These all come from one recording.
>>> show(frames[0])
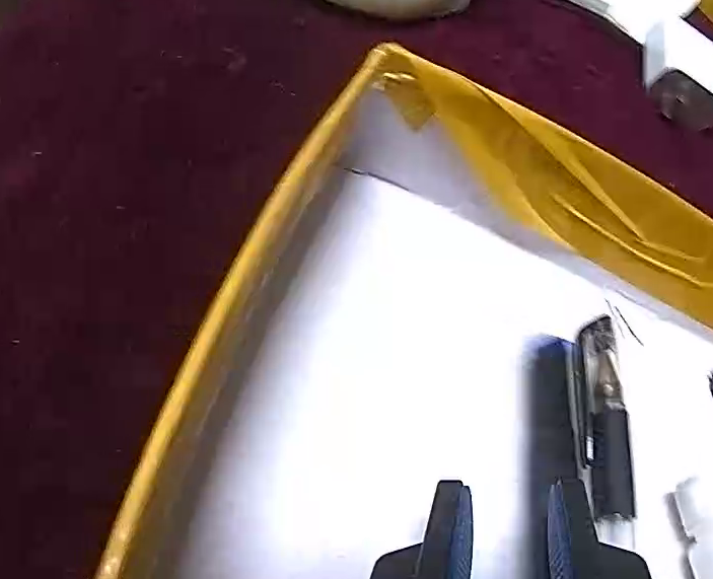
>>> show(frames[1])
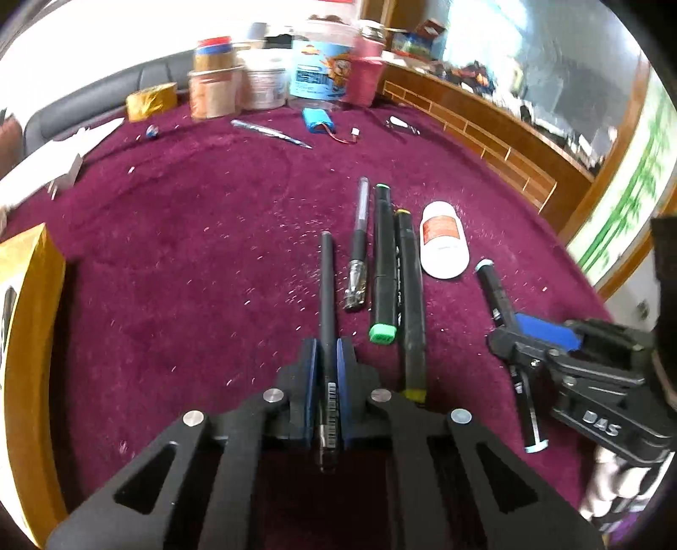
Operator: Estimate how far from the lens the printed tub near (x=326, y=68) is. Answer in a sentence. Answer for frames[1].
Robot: The depth at the printed tub near (x=326, y=68) is 29.9 cm.
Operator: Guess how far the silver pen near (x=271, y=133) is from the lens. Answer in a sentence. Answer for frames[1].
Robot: From where the picture was taken, the silver pen near (x=271, y=133) is about 28.0 cm away.
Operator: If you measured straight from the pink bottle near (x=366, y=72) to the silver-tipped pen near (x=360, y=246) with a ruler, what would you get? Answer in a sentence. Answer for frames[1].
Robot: The straight-line distance between the pink bottle near (x=366, y=72) and the silver-tipped pen near (x=360, y=246) is 38.9 cm.
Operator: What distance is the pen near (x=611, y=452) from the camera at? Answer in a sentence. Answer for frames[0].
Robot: From where the picture was taken, the pen near (x=611, y=452) is about 14.4 cm away.
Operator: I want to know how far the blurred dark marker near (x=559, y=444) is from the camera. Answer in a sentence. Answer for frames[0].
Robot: Relative to the camera, the blurred dark marker near (x=559, y=444) sits at a depth of 15.2 cm.
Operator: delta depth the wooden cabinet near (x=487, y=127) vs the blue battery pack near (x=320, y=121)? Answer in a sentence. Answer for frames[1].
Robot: From the camera, the wooden cabinet near (x=487, y=127) is more distant than the blue battery pack near (x=320, y=121) by 38.5 cm.
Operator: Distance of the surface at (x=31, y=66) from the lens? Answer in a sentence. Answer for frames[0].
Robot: In camera coordinates, the surface at (x=31, y=66) has a depth of 15.9 cm.
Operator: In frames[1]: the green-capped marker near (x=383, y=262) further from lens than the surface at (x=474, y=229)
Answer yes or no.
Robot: No
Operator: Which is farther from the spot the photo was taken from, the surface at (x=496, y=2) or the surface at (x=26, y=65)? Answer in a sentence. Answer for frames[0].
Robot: Of the surface at (x=496, y=2) and the surface at (x=26, y=65), the more remote from the camera is the surface at (x=496, y=2).
